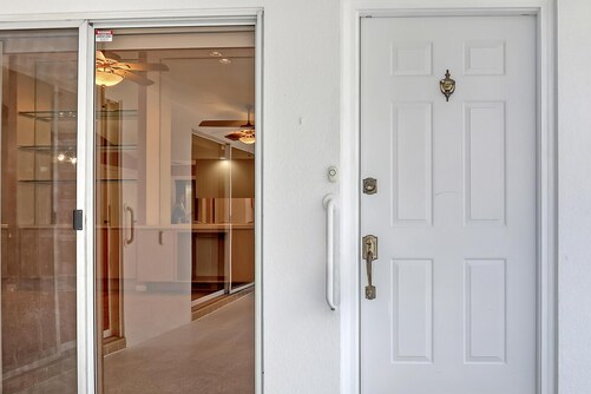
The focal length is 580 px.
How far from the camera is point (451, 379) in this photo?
8.70 ft

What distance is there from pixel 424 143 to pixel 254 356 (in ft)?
4.27

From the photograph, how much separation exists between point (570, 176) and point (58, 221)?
2461 millimetres

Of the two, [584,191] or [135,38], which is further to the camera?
[135,38]

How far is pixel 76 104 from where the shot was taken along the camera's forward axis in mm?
3095

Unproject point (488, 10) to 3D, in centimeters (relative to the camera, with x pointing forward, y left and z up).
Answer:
(259, -90, 87)

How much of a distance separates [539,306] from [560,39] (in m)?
1.22

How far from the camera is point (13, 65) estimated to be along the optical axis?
127 inches

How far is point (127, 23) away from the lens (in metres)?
3.01

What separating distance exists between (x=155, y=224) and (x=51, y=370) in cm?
89

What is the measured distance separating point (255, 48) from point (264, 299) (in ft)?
3.87

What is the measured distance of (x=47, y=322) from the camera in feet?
10.2

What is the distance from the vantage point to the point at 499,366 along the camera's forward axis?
102 inches

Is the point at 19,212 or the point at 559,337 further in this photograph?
the point at 19,212

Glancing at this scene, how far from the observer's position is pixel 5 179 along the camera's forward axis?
320 centimetres

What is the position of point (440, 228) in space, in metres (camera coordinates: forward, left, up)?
(2.67, -0.69, -0.15)

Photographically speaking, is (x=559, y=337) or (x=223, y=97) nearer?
(x=559, y=337)

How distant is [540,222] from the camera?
8.23ft

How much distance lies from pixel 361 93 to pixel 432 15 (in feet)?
1.63

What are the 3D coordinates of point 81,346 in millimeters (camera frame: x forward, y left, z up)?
(3008, 992, -721)

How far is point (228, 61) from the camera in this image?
2.93 m
